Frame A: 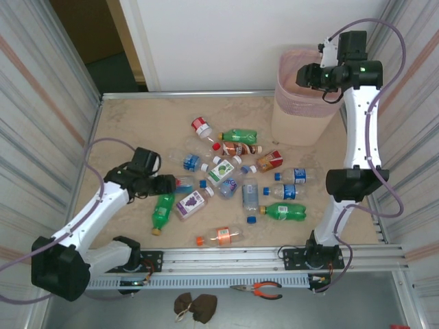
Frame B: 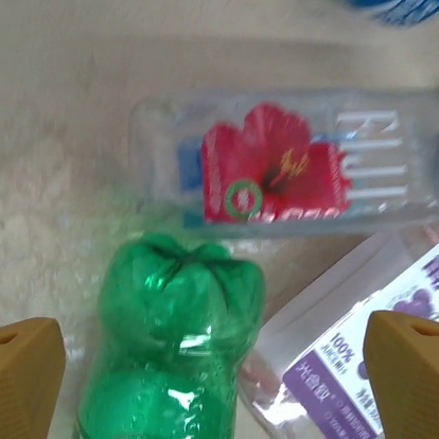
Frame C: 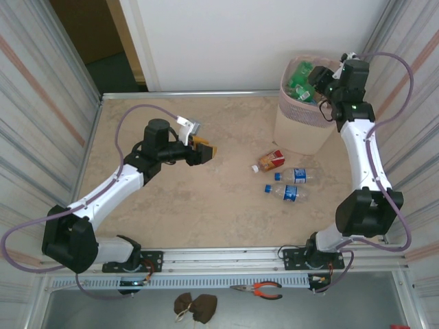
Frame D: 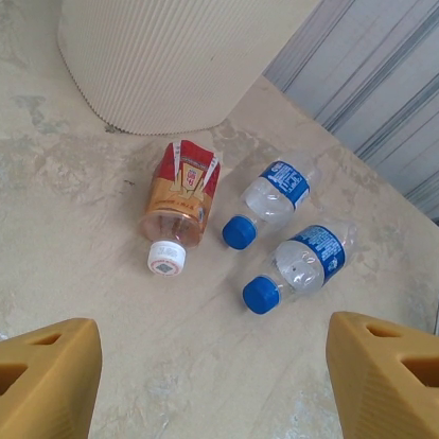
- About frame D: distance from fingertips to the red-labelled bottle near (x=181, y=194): 27.1 centimetres
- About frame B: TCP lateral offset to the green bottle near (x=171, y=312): 1.3 centimetres to the left
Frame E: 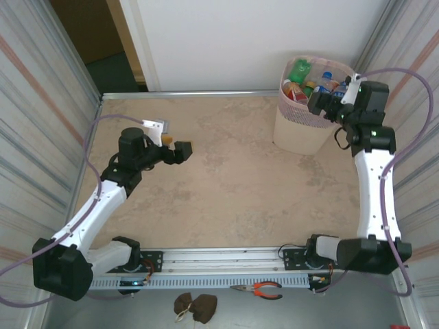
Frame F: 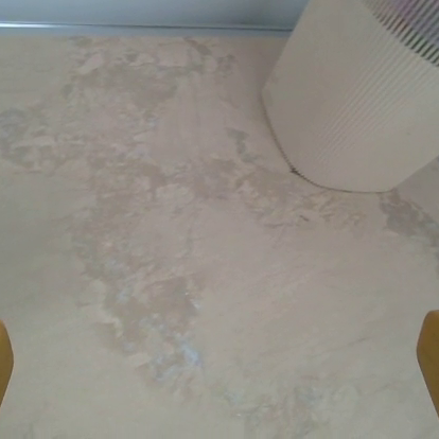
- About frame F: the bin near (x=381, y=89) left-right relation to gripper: right
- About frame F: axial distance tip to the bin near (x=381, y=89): 34.6 centimetres
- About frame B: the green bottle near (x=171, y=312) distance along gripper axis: 3.8 centimetres
